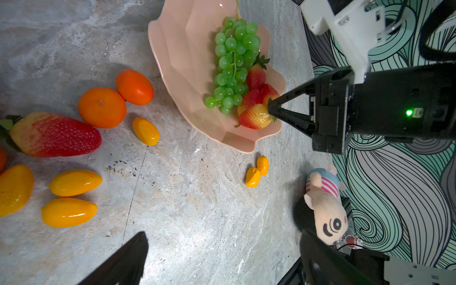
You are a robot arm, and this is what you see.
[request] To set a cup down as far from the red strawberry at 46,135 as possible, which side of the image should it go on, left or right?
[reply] Right.
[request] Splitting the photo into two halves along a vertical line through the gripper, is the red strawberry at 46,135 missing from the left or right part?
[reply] Right.
